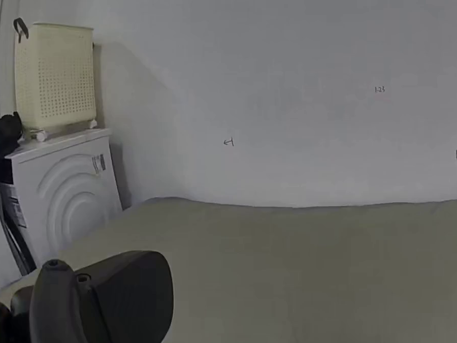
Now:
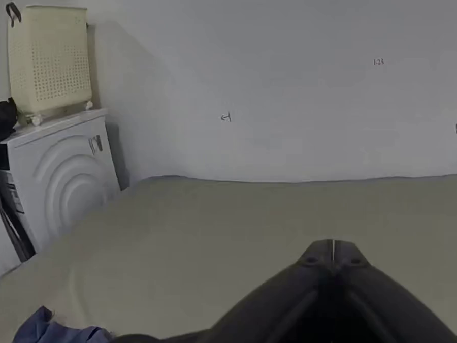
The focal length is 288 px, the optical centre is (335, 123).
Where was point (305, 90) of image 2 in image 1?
[308, 116]
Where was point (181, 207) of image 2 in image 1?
[182, 230]
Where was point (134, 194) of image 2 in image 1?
[136, 214]
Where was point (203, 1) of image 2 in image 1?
[208, 27]
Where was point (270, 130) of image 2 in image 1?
[273, 155]
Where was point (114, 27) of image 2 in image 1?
[120, 48]
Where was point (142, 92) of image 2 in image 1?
[147, 113]
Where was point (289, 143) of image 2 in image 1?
[291, 169]
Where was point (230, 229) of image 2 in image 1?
[231, 253]
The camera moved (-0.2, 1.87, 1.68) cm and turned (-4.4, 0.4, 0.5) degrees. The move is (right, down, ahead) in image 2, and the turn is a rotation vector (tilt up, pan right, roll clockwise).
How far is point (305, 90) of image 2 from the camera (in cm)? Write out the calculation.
Match in image 1: (308, 116)
Lens distortion: small
With the camera's turn undone = (308, 116) rotated by (4.4, -0.4, -0.5) degrees = (306, 94)
Disparity in y = 94 - 90 = 4 px, too small to triangulate
Estimated depth ≈ 113.4 cm
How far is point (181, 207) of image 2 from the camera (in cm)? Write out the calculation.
Match in image 1: (182, 230)
Lens distortion: too large to triangulate
Estimated depth ≈ 89.6 cm
